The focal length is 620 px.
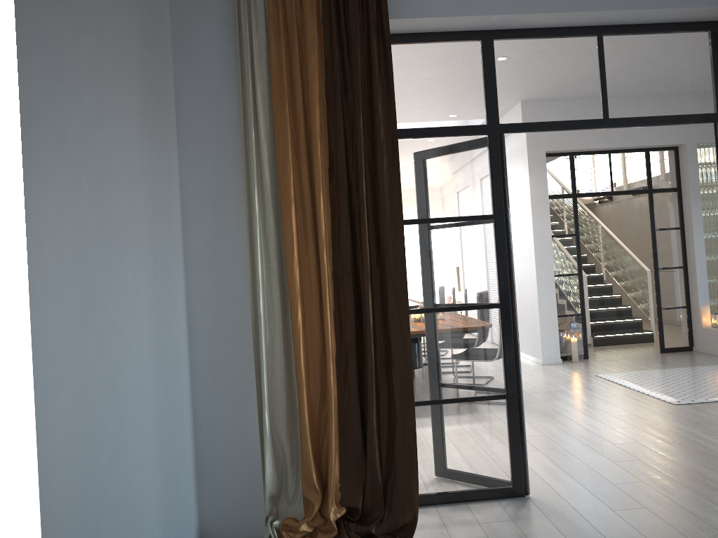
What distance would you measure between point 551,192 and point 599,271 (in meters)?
6.60

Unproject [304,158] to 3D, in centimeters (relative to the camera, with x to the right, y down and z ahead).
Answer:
(-28, -49, 323)

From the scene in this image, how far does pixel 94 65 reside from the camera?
2064mm

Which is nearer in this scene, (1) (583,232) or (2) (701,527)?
(2) (701,527)

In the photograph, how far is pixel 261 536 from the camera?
324 cm

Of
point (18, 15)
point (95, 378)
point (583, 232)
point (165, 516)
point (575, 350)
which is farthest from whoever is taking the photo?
point (583, 232)

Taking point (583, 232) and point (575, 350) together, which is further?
point (583, 232)

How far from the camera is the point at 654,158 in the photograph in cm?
821

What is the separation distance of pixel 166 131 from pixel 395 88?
1322mm

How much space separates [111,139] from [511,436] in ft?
8.69

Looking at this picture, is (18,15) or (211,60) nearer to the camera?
(18,15)

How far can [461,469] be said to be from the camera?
11.6ft

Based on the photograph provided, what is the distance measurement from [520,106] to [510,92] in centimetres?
10

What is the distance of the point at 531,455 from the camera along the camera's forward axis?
4284 mm

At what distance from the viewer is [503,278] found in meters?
3.58

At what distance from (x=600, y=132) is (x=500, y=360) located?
5407 mm

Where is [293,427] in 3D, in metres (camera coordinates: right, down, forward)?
(-0.34, 0.91, 3.22)

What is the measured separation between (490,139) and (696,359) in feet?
18.0

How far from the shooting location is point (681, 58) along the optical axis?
3697mm

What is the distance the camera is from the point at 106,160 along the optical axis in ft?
6.99

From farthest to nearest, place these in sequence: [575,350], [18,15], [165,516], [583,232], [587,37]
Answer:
[583,232] > [575,350] > [587,37] > [165,516] > [18,15]

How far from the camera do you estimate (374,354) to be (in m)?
3.15

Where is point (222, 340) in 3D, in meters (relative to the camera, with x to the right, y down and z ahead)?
(-0.72, 0.46, 3.26)
